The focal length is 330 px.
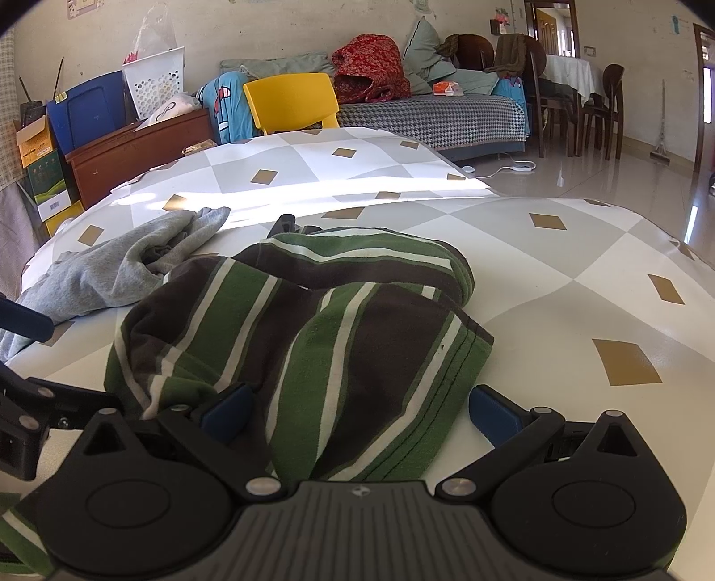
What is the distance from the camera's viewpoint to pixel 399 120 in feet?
3.603

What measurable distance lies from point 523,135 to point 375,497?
216.1 centimetres

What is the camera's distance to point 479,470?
6.2 cm

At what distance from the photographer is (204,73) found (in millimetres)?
1094

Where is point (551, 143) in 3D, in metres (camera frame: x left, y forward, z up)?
(-1.363, 1.861, 1.185)

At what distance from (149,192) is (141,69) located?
601 millimetres

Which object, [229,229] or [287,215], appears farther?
[229,229]

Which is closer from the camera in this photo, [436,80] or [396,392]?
[396,392]

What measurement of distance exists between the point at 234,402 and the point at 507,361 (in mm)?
140

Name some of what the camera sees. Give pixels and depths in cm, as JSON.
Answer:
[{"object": "checked sofa", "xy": [437, 116], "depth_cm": 120.8}, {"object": "diamond-patterned table", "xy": [558, 249], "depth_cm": 30.1}, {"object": "white basket", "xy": [156, 75], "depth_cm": 72.3}, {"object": "grey garment", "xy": [112, 268], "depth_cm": 26.4}, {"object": "brown wooden cabinet", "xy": [133, 151], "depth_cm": 67.3}, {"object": "yellow chair", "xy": [291, 103], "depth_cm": 79.8}]

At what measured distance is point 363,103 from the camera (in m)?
1.056

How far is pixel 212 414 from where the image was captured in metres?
0.093

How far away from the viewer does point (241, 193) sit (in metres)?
0.597

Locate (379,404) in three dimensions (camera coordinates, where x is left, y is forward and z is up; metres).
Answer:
(-0.009, 0.136, -0.040)

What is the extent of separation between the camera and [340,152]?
684 millimetres

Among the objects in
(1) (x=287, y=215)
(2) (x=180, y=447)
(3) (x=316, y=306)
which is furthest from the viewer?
(1) (x=287, y=215)

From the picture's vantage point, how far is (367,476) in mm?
122

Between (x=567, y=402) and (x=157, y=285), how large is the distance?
1.043 ft
